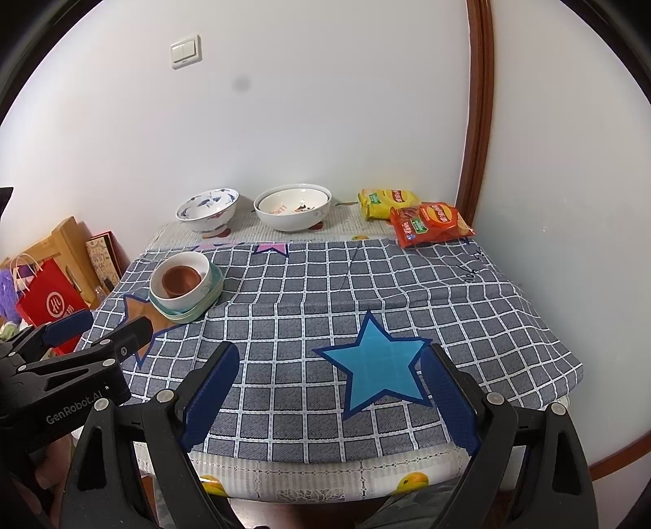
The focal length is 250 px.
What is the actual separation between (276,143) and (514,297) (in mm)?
692

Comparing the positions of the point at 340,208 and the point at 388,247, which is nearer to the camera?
the point at 388,247

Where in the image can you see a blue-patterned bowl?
(208,210)

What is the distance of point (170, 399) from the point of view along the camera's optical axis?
69 millimetres

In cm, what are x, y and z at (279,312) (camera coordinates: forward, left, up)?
(39.8, 8.2, -5.7)

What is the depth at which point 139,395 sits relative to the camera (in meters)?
0.28

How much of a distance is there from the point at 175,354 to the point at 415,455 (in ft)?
1.27

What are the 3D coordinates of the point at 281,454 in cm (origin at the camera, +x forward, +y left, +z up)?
(24.0, 5.8, -21.0)

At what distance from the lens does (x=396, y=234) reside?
59.4cm

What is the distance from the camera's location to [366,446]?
249mm

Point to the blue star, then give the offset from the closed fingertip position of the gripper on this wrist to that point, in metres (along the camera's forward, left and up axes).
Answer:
(376, 362), offset (0.210, -0.065, -0.085)

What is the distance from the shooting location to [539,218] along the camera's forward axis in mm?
433

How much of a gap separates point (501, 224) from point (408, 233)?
1.105 feet

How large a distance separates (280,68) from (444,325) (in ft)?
2.31

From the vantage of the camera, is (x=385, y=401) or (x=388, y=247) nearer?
(x=385, y=401)

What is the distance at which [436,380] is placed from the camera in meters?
0.10

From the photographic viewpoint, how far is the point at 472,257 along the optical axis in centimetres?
51.8

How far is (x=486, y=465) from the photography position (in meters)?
0.04

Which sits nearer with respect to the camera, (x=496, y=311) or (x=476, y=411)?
(x=476, y=411)
